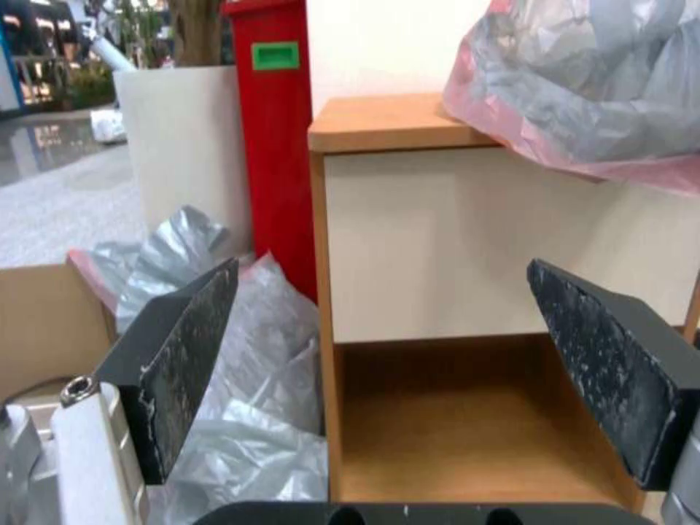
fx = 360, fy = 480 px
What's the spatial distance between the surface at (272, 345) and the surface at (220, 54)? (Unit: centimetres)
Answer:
Roughly 69.4 cm in a straight line.
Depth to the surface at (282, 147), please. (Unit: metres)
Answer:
Maybe 0.785 m.
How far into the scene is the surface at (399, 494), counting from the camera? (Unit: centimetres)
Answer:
48.6 cm, roughly.
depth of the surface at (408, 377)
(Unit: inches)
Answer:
The surface at (408, 377) sits about 26.0 in away.
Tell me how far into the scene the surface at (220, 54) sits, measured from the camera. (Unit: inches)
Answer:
It's roughly 36.8 in from the lens.
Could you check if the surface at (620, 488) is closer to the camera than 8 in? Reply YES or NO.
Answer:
NO
